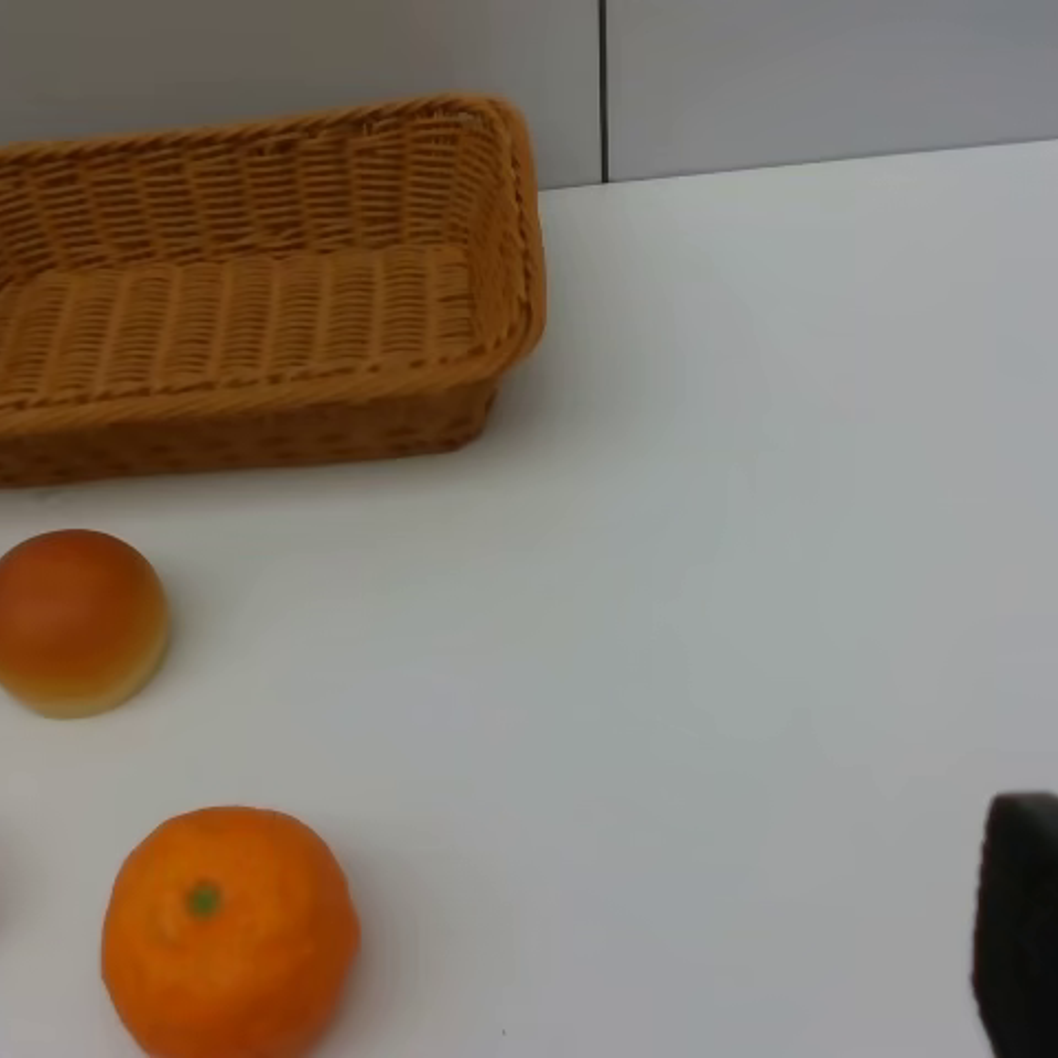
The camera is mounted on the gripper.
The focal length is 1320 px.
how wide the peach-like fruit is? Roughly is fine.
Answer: 66 mm
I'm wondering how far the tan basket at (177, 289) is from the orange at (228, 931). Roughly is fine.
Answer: 365 mm
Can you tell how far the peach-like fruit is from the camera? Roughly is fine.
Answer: 449 mm
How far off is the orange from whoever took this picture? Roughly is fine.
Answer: 357 mm
